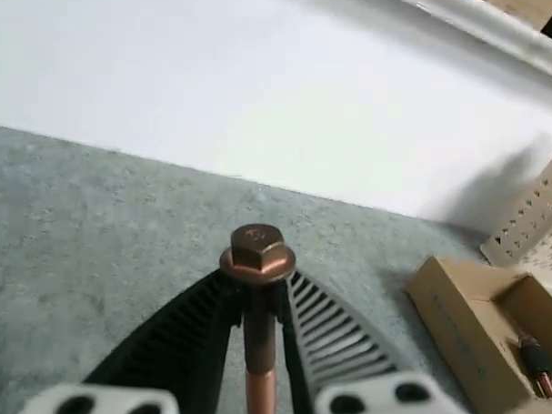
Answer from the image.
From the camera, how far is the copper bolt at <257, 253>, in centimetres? 11.2 cm
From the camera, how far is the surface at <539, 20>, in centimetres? 46.7 cm
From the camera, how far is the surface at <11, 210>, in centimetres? 31.0 cm
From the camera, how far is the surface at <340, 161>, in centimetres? 51.2 cm
